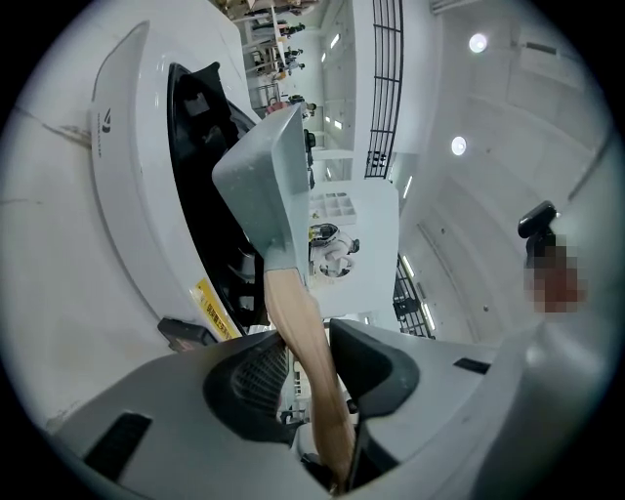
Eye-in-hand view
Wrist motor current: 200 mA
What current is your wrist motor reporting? 200 mA
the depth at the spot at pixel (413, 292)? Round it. approximately 3.8 m
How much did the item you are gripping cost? I can't tell its price from a photo.
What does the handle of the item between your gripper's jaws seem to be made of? It seems to be made of wood.
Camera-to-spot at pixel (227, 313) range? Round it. approximately 0.1 m
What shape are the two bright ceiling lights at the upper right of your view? They look round.
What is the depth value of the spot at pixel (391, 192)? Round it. approximately 3.7 m
